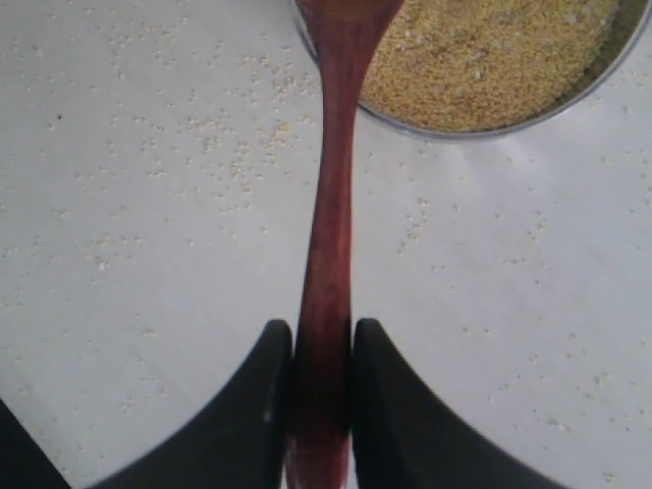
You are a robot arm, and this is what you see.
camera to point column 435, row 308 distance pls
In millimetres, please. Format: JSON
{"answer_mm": 256}
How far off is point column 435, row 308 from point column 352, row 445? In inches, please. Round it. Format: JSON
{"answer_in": 6}
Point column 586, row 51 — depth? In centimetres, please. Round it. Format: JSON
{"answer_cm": 20}
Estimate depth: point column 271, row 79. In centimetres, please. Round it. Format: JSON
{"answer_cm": 27}
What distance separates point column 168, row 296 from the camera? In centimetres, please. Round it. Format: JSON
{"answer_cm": 28}
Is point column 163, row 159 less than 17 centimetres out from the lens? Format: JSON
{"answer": false}
